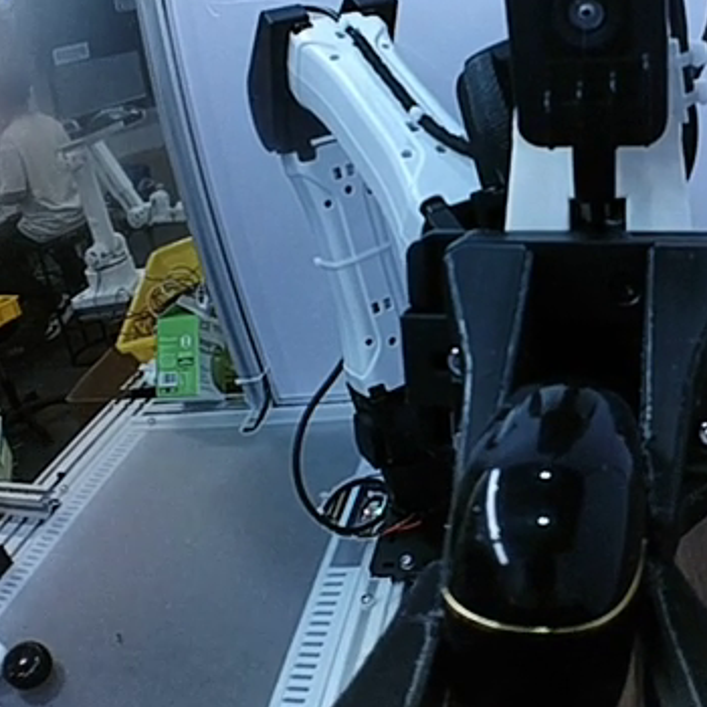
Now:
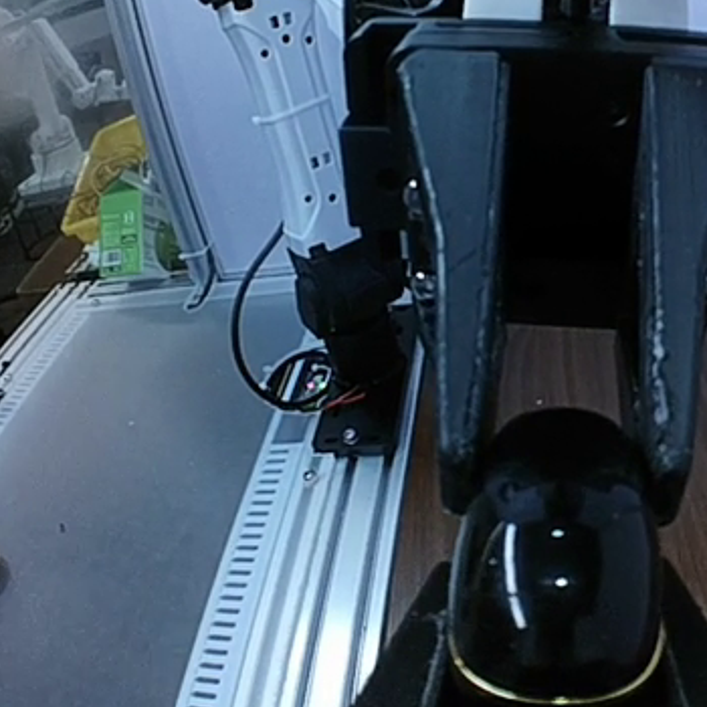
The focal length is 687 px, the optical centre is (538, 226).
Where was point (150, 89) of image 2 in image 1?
[208, 221]
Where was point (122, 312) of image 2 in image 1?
[178, 431]
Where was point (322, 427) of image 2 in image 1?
[379, 552]
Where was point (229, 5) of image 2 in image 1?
[293, 155]
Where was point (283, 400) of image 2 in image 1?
[340, 526]
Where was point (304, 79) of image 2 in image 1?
[365, 228]
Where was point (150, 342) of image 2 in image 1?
[207, 463]
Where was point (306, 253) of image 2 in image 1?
[365, 392]
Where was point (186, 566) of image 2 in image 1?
[245, 680]
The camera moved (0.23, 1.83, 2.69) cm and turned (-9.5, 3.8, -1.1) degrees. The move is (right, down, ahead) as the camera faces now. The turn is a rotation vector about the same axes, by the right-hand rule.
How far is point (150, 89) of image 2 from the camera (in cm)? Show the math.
Same point in image 1: (208, 221)
Lens distortion: too large to triangulate
Depth by eye: about 65.8 cm
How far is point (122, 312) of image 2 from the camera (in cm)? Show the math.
Same point in image 1: (178, 431)
Lens distortion: too large to triangulate
Depth by eye: about 73.7 cm
